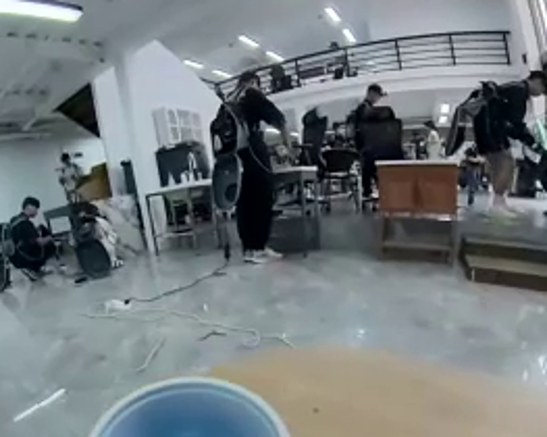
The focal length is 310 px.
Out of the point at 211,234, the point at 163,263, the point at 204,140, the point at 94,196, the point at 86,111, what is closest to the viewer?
the point at 163,263

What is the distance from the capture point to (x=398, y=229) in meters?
2.853

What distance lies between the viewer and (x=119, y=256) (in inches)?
140.93

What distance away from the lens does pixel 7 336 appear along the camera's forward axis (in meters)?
1.495

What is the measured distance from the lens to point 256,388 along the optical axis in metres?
0.330

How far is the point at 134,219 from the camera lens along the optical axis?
156.26 inches

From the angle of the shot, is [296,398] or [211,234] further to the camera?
[211,234]

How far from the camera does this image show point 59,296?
2308mm

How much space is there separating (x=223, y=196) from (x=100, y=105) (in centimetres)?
304.6

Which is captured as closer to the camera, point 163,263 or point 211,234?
point 163,263

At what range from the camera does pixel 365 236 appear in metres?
3.046

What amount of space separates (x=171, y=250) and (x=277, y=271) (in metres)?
1.913

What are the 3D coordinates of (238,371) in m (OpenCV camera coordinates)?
(-0.039, 0.193, 0.366)

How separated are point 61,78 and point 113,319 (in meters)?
4.398

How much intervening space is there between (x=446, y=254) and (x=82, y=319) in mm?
2829

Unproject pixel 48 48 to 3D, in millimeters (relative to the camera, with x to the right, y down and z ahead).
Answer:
(-2517, -2304, 3232)

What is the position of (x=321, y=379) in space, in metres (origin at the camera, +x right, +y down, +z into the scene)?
(0.065, 0.184, 0.344)

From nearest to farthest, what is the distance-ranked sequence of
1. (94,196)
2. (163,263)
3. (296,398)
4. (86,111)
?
1. (296,398)
2. (163,263)
3. (94,196)
4. (86,111)

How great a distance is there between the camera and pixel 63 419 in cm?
75.7

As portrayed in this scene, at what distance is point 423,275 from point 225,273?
150.2 centimetres

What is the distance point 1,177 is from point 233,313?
588.3 cm

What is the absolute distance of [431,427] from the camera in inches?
10.11
